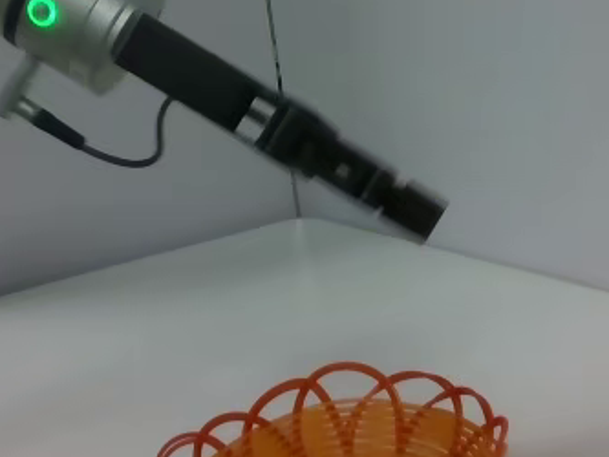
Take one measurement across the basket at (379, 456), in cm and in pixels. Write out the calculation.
Actual size ≈ 14.5 cm
Edge pixels: (170, 441), (505, 441)
Size in the image = 505 − 170 = 335 px
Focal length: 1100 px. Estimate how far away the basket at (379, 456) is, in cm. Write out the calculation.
Distance from the camera = focal length × actual size ÷ size in the image = 1100 × 14.5 ÷ 335 = 47.6 cm
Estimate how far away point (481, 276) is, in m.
0.778
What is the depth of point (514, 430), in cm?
53.1
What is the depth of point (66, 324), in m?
0.802
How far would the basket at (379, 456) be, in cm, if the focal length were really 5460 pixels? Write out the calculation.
Distance from the camera = focal length × actual size ÷ size in the image = 5460 × 14.5 ÷ 335 = 236.3 cm
